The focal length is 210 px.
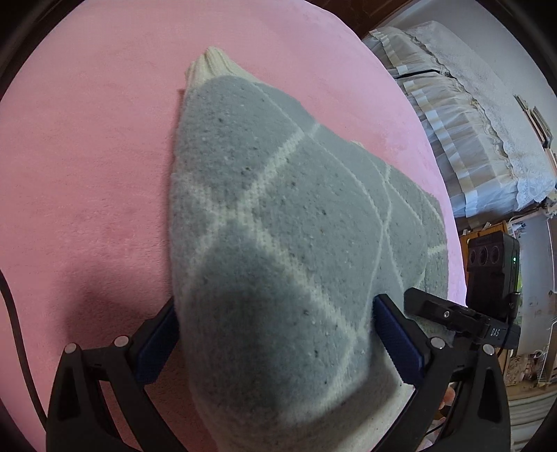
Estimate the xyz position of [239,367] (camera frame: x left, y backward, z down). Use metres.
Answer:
(0.015, -0.070, 0.050)

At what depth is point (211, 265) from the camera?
8.1cm

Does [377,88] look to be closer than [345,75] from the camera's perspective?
No

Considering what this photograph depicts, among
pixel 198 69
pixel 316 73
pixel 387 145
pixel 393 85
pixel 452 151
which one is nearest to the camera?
pixel 198 69

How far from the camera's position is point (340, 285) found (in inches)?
3.57

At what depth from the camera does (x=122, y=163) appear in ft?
0.296

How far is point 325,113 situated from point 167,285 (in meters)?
0.229

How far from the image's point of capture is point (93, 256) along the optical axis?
74 millimetres

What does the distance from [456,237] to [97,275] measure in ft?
2.055

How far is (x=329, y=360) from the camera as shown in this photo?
0.257 feet

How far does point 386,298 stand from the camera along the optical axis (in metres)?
0.097

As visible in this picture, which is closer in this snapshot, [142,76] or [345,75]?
[142,76]

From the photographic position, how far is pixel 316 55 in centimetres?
27.3

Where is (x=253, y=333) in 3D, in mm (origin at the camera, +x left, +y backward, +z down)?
(9, -74, 37)

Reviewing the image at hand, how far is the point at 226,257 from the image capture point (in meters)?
0.081
